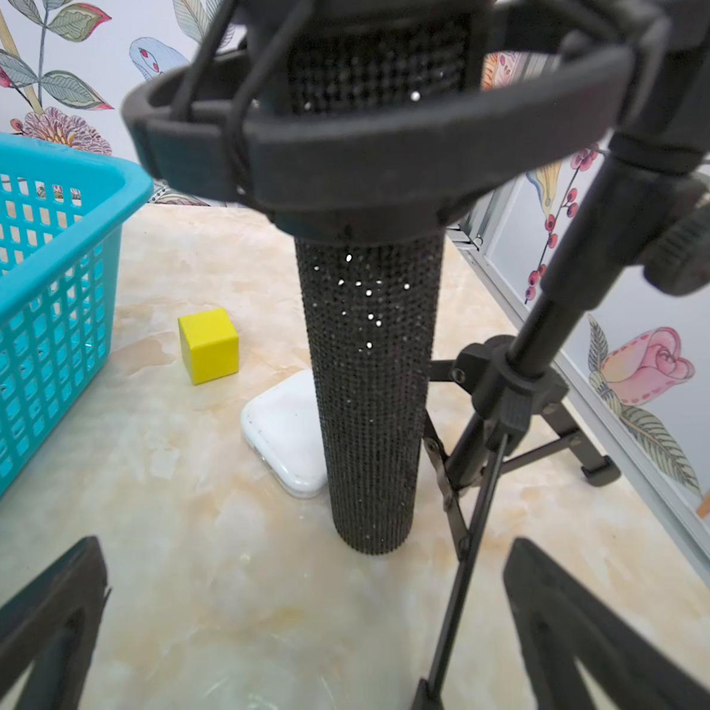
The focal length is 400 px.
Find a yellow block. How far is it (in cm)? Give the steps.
Pixel: (207, 331)
Edges: (182, 352), (238, 339)
Size in pixels = √((238 − 182)² + (352 − 339)²) = 57 px
True size ≈ 3.2 cm
Depth = focal length × true size ÷ size in pixels = 400 × 3.2 ÷ 57 = 22.5 cm
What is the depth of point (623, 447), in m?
0.314
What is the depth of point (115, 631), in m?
0.152
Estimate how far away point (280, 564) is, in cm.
17.7
